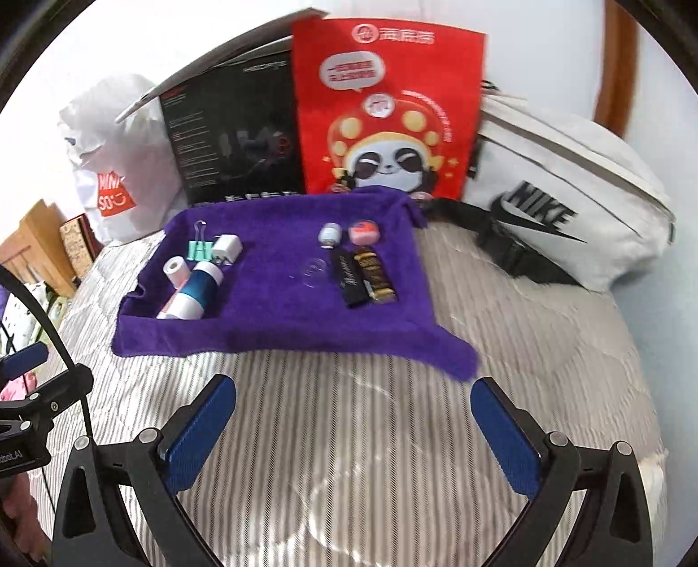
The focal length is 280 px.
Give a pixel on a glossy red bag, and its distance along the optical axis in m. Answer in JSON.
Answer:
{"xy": [389, 106], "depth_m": 0.286}

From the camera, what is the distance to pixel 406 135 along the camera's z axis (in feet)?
1.013

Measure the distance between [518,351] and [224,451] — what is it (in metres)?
0.291

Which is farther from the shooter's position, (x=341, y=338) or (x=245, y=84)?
(x=245, y=84)

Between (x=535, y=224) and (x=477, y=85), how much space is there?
0.193 m

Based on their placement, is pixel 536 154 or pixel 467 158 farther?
pixel 467 158

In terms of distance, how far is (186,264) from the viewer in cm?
32.8

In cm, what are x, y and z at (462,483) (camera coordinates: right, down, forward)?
(8.8, 15.4, 15.9)

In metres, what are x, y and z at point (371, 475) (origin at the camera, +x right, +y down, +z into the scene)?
(0.017, 0.144, 0.171)

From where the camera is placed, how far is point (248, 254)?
1.090 feet

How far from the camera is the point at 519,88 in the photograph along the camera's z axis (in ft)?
0.854

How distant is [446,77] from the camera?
0.249 meters

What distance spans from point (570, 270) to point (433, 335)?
0.245 meters

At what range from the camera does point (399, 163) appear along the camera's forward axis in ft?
1.115

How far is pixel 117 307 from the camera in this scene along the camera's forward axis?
29.0cm

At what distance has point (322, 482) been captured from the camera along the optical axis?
16.8 centimetres

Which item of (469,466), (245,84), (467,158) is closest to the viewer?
(469,466)

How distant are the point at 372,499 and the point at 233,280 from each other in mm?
268
